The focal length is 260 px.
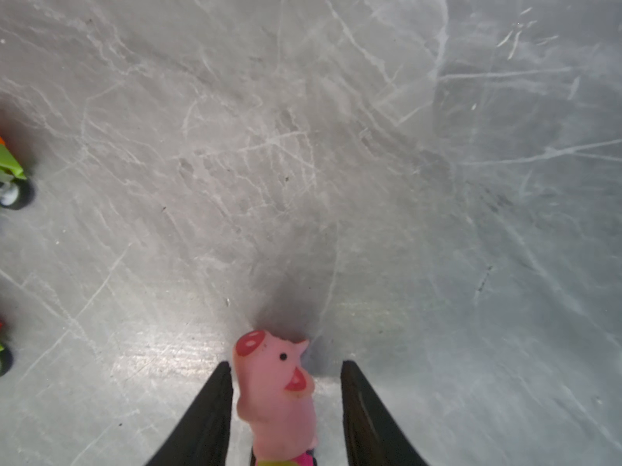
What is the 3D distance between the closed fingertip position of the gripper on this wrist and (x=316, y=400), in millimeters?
41

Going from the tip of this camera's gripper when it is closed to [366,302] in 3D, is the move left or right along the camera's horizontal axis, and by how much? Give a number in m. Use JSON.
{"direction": "right", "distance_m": 0.034}

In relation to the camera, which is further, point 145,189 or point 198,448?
point 145,189

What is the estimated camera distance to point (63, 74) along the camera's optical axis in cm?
10.7

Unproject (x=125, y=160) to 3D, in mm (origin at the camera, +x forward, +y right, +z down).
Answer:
(112, -86, -31)

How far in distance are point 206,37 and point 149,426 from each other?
0.171 m

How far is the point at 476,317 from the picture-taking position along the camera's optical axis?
0.134 metres

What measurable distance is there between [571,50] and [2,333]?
293mm

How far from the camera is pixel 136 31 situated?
0.364ft

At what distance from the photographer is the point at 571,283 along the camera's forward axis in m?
0.139

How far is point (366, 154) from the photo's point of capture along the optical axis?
0.125 meters

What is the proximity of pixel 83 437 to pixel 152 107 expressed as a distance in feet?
0.480

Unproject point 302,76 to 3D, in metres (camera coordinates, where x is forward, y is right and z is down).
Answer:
(0.121, -0.004, -0.068)

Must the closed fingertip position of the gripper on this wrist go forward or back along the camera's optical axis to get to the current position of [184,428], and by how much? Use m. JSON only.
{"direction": "back", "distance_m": 0.032}

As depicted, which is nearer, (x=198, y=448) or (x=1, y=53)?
(x=198, y=448)

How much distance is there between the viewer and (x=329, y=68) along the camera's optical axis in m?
0.122

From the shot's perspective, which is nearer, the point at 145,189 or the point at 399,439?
the point at 399,439

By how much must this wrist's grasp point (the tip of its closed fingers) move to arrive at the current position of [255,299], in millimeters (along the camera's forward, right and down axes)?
(26, -18, -20)

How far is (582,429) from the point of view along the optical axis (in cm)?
14.2

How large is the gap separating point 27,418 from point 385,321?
6.71 inches

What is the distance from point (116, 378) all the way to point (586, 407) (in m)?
0.226

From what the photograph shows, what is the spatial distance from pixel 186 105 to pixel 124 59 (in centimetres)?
3.4

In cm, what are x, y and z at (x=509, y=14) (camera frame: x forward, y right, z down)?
(13.1, 9.3, -9.7)

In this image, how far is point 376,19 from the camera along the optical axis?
0.124 metres

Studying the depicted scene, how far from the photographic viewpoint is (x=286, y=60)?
0.119 metres
